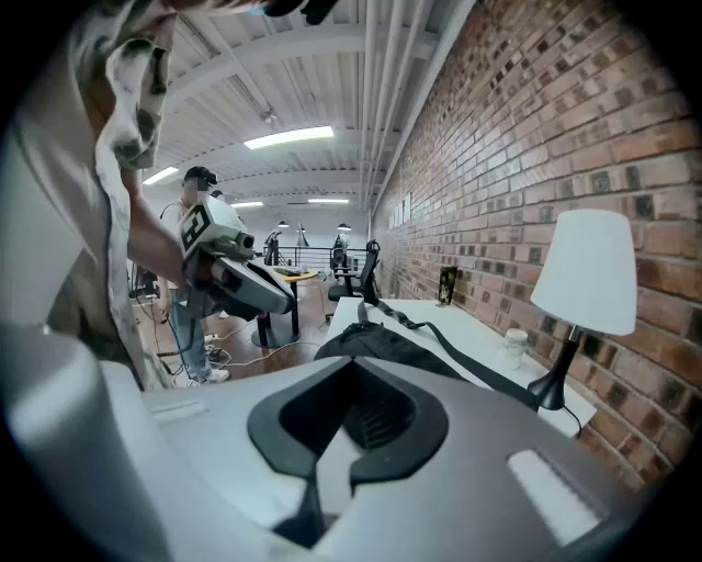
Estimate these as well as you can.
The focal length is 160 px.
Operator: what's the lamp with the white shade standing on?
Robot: it's standing on the white table beside the wall.
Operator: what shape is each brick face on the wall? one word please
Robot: rectangular
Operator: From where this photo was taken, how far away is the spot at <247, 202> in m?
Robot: 4.73 m.
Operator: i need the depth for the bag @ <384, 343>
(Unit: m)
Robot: 0.36 m.
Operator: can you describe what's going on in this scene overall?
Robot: it's an indoor workspace with a brick wall on the right, a white table along it and ceiling lights overhead. someone close on the left is holding a gripper device, and another person in a cap stands further back. there are also office chairs and a yellow-edged table in the background.
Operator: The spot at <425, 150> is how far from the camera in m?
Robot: 1.14 m.
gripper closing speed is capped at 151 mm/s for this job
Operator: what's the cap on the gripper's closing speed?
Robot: 151 mm/s
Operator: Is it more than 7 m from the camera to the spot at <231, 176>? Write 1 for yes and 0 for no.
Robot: 0
